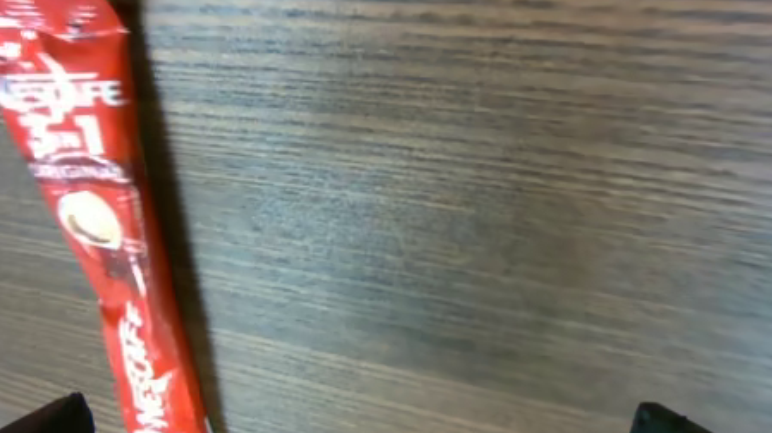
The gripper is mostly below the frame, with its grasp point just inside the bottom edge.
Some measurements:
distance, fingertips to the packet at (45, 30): 0.10 metres.
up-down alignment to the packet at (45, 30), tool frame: 0.06 metres up.
